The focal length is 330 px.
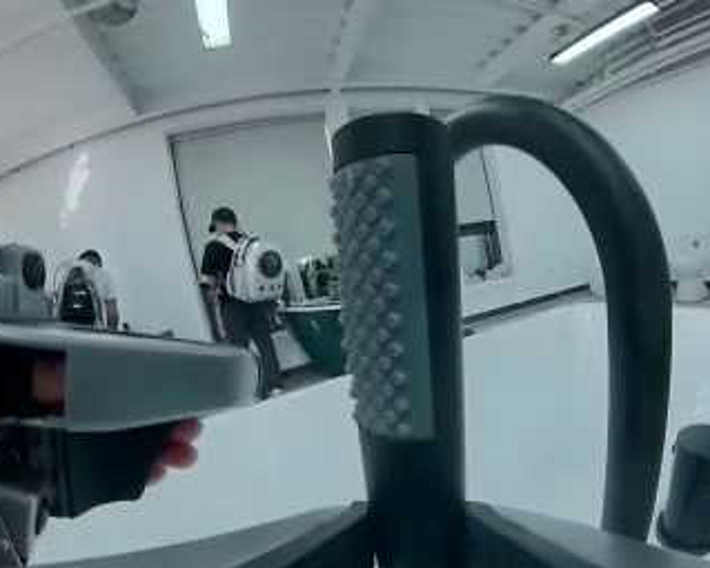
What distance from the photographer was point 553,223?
3.865 metres

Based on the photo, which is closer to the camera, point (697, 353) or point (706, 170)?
point (697, 353)

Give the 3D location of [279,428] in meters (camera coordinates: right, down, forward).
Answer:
(-0.179, 0.318, 0.713)

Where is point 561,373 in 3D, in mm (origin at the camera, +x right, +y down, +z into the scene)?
(610, 252, 845)

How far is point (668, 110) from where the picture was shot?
255.6 centimetres

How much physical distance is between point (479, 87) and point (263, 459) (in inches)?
167.43

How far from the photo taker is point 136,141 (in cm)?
293.2

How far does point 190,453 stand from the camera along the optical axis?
158 millimetres

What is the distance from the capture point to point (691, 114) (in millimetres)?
2324

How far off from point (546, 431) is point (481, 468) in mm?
230

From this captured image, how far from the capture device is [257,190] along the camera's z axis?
10.964ft

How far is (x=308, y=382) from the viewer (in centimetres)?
279.2

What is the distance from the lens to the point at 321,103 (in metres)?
3.350

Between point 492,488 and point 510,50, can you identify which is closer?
point 492,488

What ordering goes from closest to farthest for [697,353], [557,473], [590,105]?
[697,353], [557,473], [590,105]

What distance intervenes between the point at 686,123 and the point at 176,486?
4.749m

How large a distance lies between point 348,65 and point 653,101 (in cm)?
328.3

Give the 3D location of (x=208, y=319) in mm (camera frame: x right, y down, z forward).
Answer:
(-1412, 309, 3167)

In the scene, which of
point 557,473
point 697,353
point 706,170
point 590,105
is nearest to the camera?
point 697,353

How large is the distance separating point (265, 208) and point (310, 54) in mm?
1483

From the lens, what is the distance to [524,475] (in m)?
0.761

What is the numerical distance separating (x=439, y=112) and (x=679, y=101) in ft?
8.757

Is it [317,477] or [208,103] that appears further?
[208,103]
